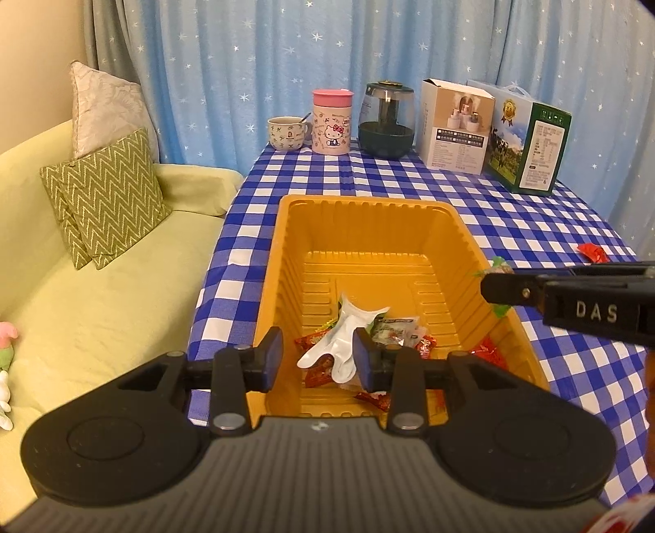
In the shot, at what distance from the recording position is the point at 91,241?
0.793 metres

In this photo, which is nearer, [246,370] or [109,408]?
[109,408]

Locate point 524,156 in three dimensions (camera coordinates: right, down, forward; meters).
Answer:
(0.406, -0.203, 0.480)

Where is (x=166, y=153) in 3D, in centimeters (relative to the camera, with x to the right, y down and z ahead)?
(-63.8, -44.2, 111.6)

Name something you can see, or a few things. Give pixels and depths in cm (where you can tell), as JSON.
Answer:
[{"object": "pink Hello Kitty cup", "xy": [332, 123], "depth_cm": 59.4}, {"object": "yellow plastic tray", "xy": [283, 230], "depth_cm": 29.8}, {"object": "dark glass jar", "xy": [387, 121]}, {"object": "red snack", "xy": [592, 252]}, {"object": "white snack packet", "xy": [344, 345]}, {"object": "mug", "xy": [287, 133], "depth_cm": 61.3}]

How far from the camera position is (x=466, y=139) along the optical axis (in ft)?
1.801

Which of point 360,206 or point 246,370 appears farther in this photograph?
point 360,206

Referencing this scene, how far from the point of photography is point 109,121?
80.6 centimetres

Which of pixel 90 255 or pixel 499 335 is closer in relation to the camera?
pixel 499 335

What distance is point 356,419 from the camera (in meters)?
0.061

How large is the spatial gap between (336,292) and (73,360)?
27.96 inches

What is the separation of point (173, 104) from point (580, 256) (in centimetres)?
130.7

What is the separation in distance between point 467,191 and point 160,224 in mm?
978

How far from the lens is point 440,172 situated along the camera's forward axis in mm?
584

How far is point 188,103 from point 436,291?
109.2cm

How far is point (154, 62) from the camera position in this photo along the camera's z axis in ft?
2.880

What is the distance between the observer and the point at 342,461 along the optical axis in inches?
1.93

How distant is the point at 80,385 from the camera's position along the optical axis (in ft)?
1.661
